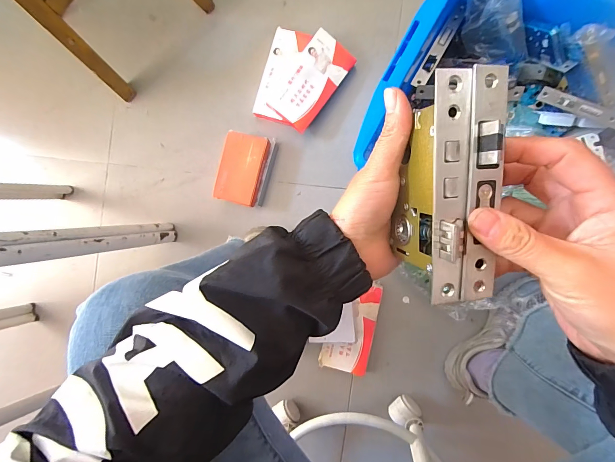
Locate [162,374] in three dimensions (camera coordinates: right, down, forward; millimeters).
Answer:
(-84, 83, 188)

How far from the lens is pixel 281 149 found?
0.669 metres

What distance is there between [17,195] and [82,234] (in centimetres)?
32.5

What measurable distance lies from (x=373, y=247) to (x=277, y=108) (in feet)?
1.561

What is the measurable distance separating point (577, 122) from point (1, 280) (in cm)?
117.5

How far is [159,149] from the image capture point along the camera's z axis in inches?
27.98

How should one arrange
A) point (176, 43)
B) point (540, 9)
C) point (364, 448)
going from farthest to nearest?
point (176, 43) > point (364, 448) > point (540, 9)

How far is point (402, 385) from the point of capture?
0.645m

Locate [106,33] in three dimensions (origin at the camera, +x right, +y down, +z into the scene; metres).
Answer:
(-0.452, -0.444, 0.729)

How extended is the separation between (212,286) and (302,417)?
1.877ft

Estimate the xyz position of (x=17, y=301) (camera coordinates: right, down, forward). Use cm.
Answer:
(-69.2, 16.7, 77.5)

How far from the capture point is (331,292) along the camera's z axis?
0.660 feet

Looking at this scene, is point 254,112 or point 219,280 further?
point 254,112

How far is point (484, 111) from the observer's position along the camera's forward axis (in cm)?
16.7

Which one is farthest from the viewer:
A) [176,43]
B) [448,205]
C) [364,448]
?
[176,43]

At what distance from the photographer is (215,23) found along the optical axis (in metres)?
0.683

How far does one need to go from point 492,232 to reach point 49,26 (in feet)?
2.343

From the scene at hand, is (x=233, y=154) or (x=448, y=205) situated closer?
(x=448, y=205)

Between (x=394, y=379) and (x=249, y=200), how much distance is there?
17.93 inches

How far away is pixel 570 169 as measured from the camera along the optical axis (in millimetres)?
161

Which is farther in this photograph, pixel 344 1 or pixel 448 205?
pixel 344 1

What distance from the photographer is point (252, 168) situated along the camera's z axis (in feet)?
2.051

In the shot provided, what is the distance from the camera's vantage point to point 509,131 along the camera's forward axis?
1.727 feet
